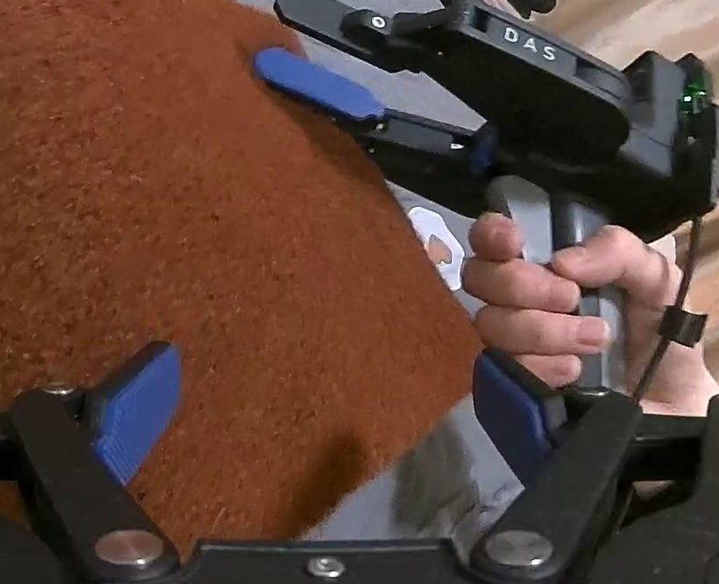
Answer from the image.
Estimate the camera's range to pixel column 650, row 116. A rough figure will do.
25 centimeters.
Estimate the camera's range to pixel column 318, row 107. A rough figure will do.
27 centimeters.
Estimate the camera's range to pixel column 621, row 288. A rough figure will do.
25 centimeters.
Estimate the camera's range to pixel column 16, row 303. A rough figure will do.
14 centimeters.
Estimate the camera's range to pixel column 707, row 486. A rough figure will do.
7 centimeters.
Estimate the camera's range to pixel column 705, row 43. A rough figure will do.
147 centimeters.
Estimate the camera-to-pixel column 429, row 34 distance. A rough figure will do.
22 centimeters.
